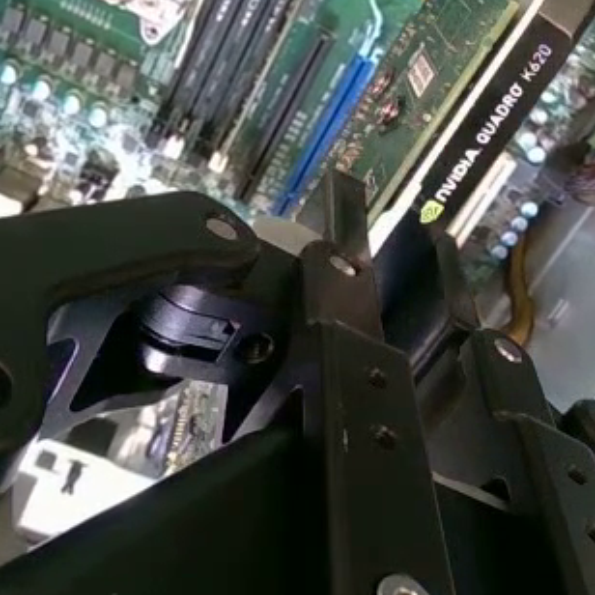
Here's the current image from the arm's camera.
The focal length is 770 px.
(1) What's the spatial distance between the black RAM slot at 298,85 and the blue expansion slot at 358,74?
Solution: roughly 2.8 cm
